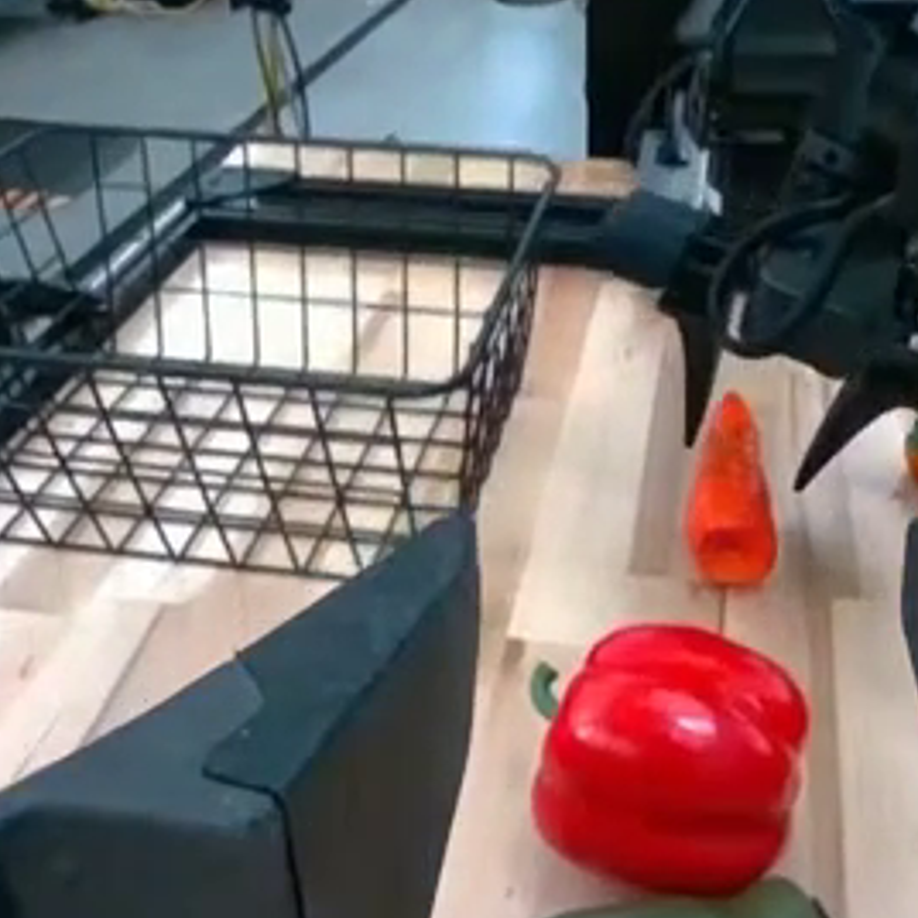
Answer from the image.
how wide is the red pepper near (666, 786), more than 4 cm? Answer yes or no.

yes

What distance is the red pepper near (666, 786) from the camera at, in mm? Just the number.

324

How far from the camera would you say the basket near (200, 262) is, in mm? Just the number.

716

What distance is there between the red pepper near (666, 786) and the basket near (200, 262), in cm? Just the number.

51.7

